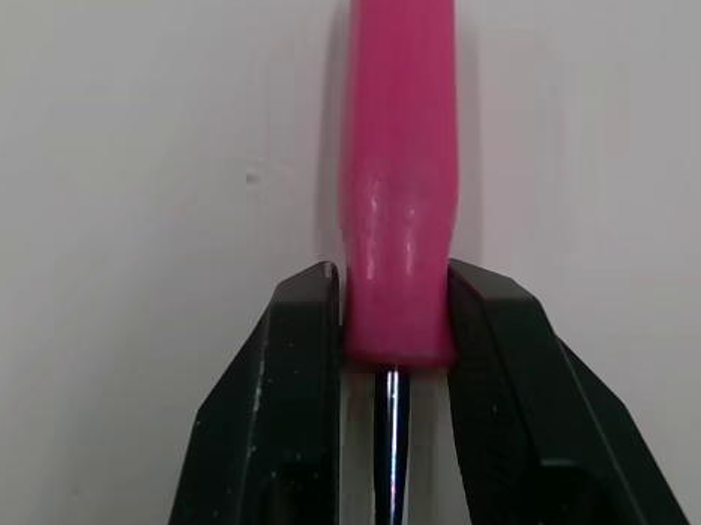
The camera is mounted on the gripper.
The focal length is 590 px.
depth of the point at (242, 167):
0.116 metres
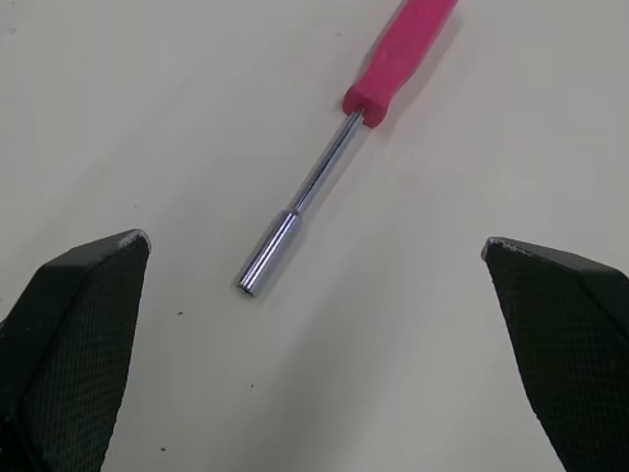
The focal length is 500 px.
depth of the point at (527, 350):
0.091 metres
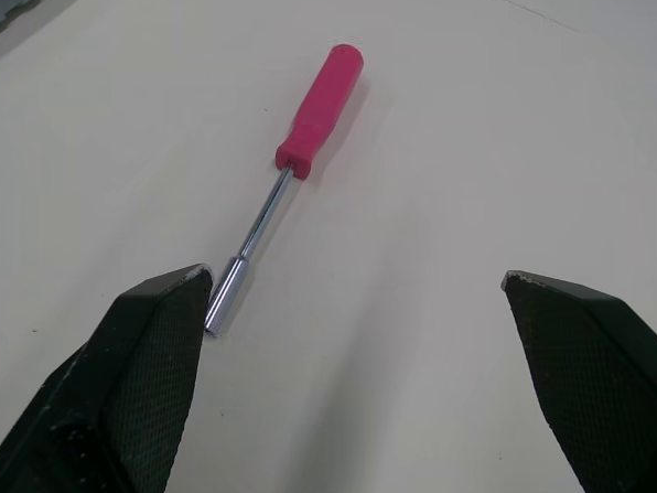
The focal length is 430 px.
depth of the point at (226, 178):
0.203 metres
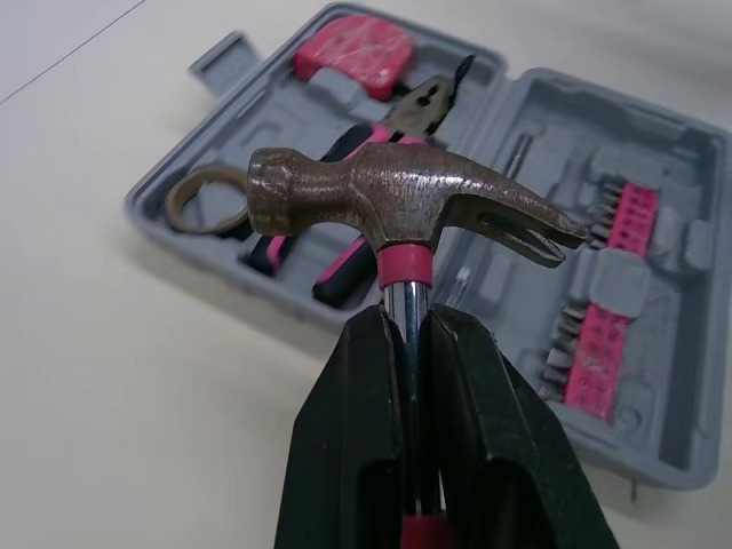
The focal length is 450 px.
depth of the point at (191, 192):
0.201 metres
